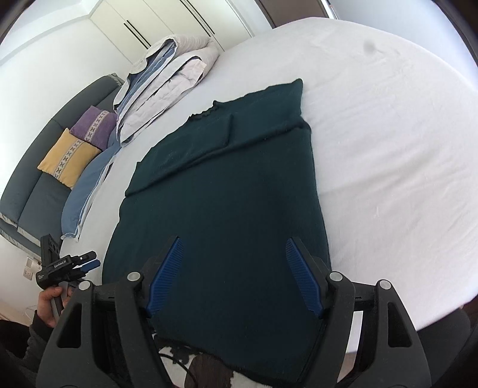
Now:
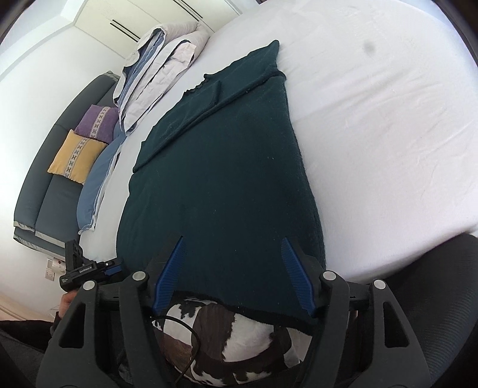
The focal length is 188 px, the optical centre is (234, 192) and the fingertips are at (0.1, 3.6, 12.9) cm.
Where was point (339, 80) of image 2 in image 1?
[372, 149]
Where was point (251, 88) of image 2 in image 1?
[271, 136]
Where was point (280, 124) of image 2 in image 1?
[304, 192]
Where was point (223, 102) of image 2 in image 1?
[235, 145]
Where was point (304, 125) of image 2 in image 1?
[331, 202]
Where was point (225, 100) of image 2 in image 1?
[239, 144]
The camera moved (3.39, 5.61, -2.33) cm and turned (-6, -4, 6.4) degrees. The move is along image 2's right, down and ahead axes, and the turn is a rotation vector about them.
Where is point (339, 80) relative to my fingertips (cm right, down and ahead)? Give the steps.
Same point in image 1: (372, 149)
Lens distortion: too large to triangulate
Estimated depth ≈ 17.6 cm
Right of the camera ≈ 13.2 cm
Down from the camera ≈ -14.0 cm
From the fingertips = (right, down, depth) - fingertips = (13.2, -14.0, 17.6) - (0.1, 3.6, 12.9) = (13.1, -17.6, 4.7) cm
Between the fingers? no
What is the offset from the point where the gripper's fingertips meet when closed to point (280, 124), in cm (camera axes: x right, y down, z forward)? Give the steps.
Same point in image 1: (304, 192)
Lens distortion: too large to triangulate
Estimated depth ≈ 20.6 cm
Right of the camera ≈ 5.4 cm
Down from the camera ≈ -8.0 cm
From the fingertips = (right, down, depth) - fingertips = (5.4, -8.0, 20.6) - (0.1, 3.6, 12.9) = (5.3, -11.6, 7.7) cm
Between the fingers? no
